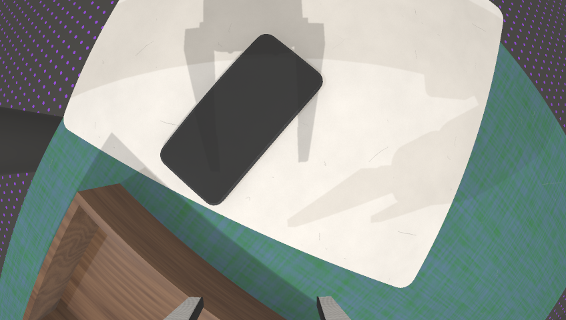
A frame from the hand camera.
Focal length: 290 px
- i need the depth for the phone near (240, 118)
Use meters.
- It's about 0.224 meters away.
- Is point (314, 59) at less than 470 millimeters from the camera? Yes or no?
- yes
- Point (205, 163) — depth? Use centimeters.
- It's roughly 22.4 centimeters from the lens.
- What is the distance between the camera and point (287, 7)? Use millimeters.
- Estimated at 230 millimeters.
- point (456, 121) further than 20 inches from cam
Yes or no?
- no
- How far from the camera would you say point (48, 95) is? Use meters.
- Roughly 0.967 meters.
